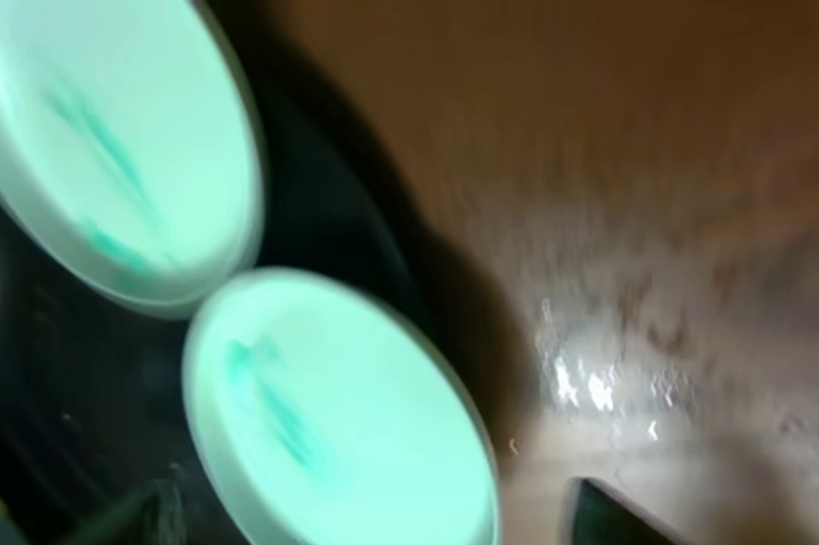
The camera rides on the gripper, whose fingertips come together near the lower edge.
### My fingers vs the pale mint plate located at <93, 91>: how far apart, left to right? (in cm)
The horizontal offset in the image from the tool tip to the pale mint plate located at <93, 91> is 12.9 centimeters to the left.

### The pale mint plate located at <93, 91> is how far from the camera? (in cm)
The pale mint plate located at <93, 91> is at a depth of 27.0 centimeters.

